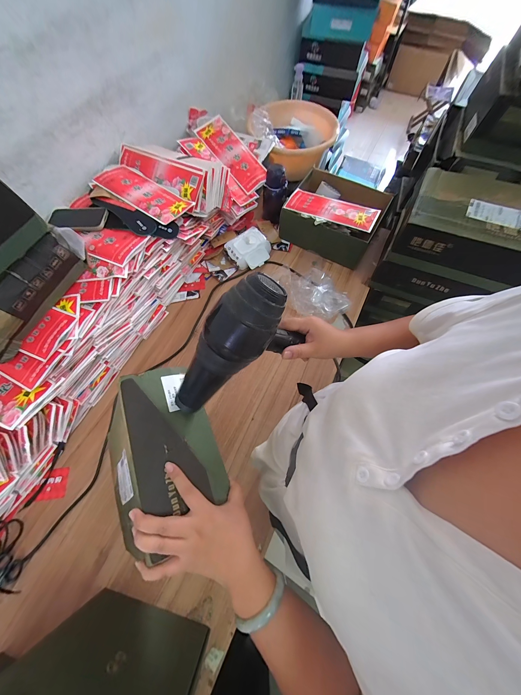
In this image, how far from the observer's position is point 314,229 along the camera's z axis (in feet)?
2.642

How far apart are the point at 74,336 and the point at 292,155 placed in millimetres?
1109

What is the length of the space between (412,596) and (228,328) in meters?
0.262

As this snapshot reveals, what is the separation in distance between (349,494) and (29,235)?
0.661 metres

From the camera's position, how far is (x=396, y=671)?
14.8 centimetres

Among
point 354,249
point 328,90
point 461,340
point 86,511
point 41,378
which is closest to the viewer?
point 461,340

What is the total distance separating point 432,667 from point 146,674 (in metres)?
0.495

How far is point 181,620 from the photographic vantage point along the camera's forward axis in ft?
1.627

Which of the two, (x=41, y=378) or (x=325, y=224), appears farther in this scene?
(x=325, y=224)

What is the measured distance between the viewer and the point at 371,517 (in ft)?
0.620

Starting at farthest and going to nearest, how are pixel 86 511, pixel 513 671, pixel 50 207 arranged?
1. pixel 50 207
2. pixel 86 511
3. pixel 513 671

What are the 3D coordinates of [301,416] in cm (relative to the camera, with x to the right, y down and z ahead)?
(7.3, 12.2, 41.7)

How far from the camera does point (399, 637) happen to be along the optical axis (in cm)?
15.2

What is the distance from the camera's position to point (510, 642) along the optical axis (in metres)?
0.117

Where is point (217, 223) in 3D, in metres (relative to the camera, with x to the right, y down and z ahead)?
(-0.159, -0.456, 0.869)

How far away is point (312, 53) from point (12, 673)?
248.3 centimetres

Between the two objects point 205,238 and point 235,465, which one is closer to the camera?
point 235,465

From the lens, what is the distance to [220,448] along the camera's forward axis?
0.650m

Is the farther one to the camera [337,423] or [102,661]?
[102,661]

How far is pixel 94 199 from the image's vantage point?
669 mm

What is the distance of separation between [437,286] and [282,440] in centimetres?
67.2

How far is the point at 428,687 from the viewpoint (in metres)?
0.135

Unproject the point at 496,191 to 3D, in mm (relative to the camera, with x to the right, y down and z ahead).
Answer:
(660, -436, 660)
